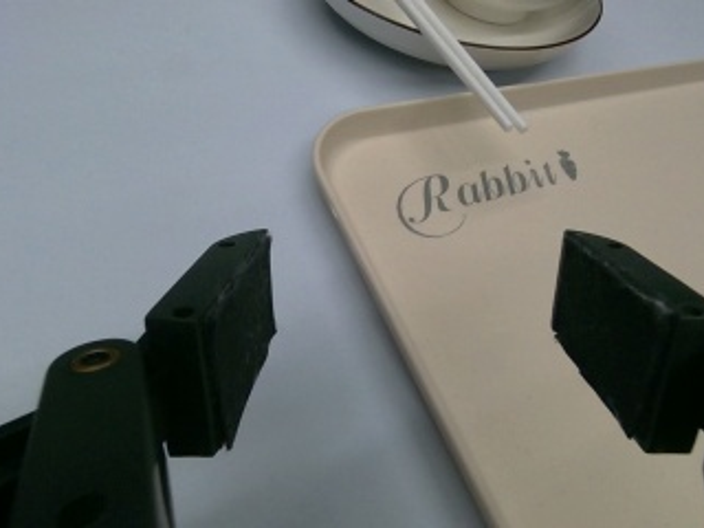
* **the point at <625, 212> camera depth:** 22 cm
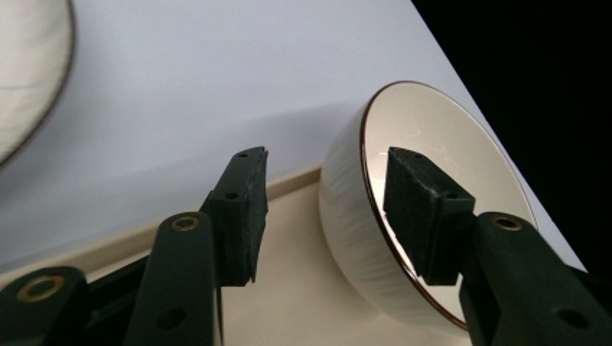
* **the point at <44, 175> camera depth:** 12 cm
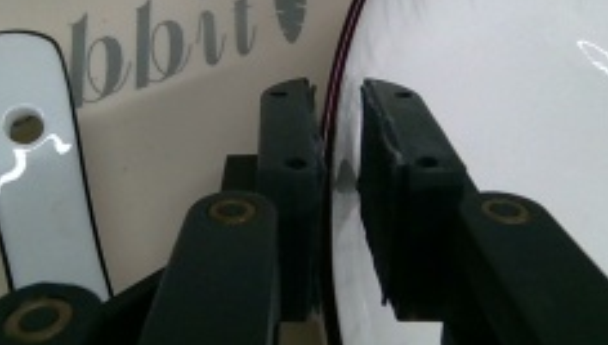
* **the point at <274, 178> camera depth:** 8 cm
